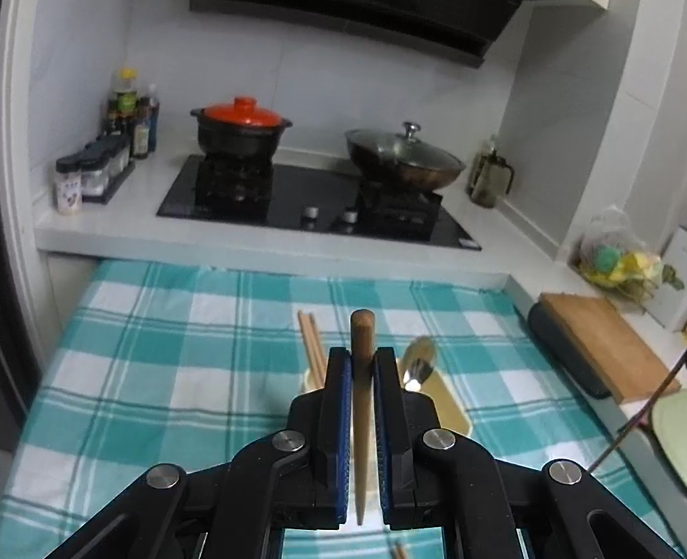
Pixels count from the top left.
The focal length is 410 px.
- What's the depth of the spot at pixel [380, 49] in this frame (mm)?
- 1094 mm
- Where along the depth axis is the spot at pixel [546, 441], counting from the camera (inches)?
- 21.2 in
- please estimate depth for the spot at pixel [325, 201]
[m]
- 0.999 m
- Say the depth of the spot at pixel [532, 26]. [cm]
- 107.3 cm
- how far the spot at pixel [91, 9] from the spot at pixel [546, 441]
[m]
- 1.219 m
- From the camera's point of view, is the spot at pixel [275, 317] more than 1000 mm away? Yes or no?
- no
